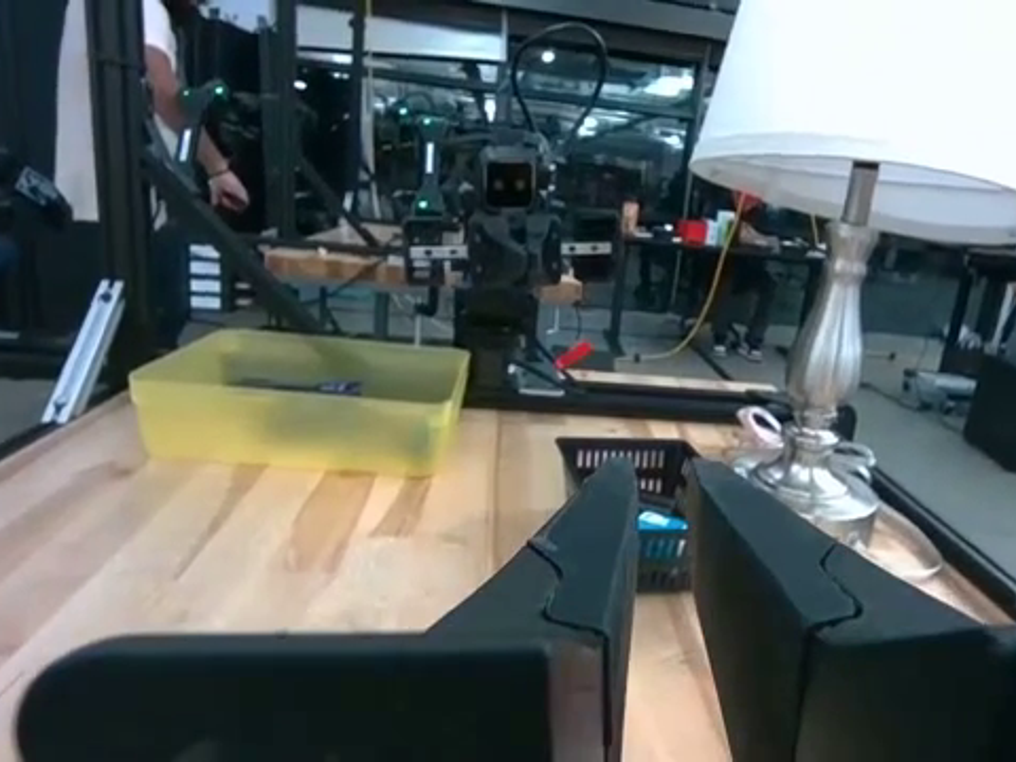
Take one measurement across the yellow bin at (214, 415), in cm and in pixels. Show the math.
Real span ~ 24.9 cm
Edges: (131, 388), (458, 413)
Span in pixels = sqrt((458 - 131)**2 + (413 - 388)**2) = 328 px
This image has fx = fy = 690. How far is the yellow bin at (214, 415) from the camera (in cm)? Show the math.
Depth = focal length * real span / span in pixels = 690 * 24.9 / 328 = 52.4 cm
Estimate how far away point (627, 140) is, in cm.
423.9
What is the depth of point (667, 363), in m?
3.971
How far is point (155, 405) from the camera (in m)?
0.532
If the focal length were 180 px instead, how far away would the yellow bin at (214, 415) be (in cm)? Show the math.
Depth = focal length * real span / span in pixels = 180 * 24.9 / 328 = 13.7 cm
